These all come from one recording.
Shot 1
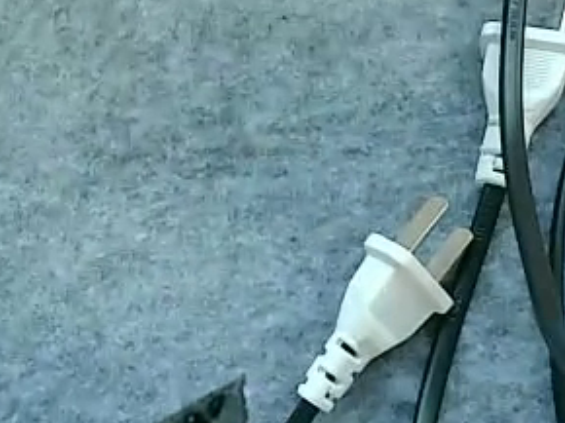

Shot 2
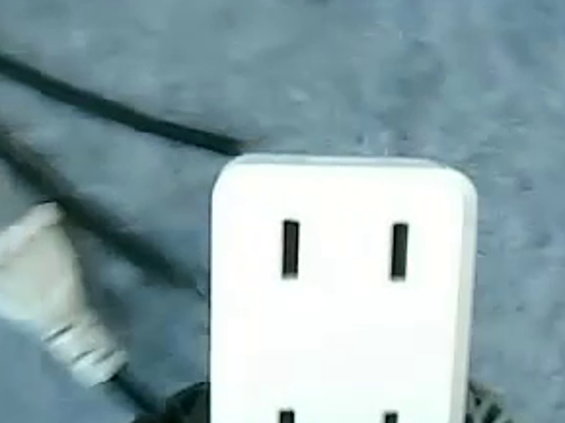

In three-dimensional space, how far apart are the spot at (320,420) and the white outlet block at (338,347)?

Around 10 mm.

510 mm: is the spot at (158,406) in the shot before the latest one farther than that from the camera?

No.

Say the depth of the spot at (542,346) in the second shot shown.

Around 197 mm.

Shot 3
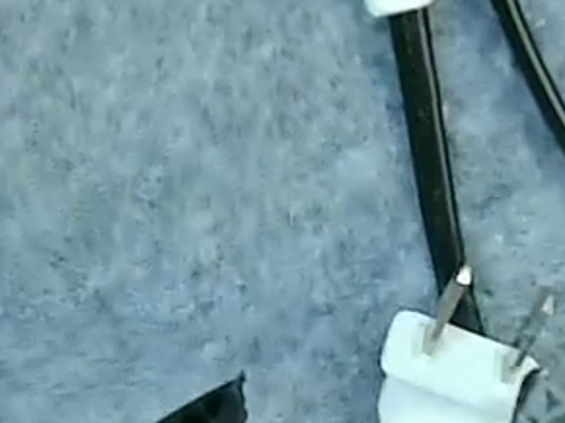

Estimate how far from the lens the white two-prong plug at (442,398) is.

Around 139 mm.

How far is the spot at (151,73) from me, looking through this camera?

Around 137 mm.

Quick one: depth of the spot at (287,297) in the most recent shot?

Around 148 mm.

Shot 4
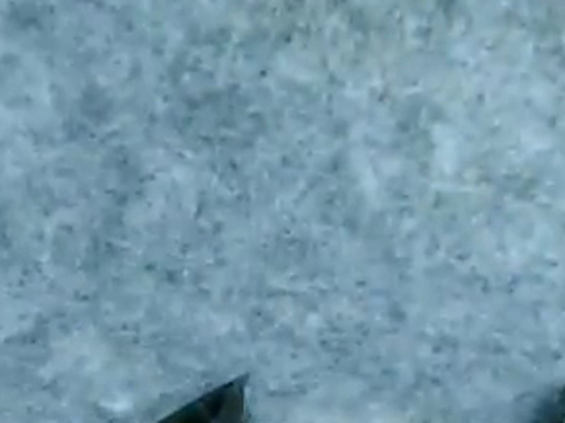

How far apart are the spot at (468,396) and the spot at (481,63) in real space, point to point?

Around 49 mm.

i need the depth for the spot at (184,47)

Around 126 mm.

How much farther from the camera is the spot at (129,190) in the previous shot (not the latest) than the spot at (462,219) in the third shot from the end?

34 mm.

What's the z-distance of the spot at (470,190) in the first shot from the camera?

Around 237 mm.

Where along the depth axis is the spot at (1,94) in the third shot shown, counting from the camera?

Around 140 mm.

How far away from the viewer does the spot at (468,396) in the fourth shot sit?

Around 132 mm.

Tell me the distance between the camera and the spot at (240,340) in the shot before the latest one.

Around 152 mm.

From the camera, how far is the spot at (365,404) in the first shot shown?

Around 215 mm.

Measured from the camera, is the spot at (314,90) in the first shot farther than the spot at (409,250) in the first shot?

Yes.

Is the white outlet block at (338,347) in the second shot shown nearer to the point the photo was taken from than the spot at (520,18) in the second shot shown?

Yes.

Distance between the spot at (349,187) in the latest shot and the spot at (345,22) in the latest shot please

Around 23 mm.

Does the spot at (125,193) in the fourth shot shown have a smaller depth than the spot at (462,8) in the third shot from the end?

Yes.

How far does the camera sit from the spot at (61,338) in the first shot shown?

Around 237 mm.

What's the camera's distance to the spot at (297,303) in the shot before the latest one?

Around 149 mm.

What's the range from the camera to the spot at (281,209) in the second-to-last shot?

Around 143 mm.

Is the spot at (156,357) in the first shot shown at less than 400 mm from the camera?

Yes.

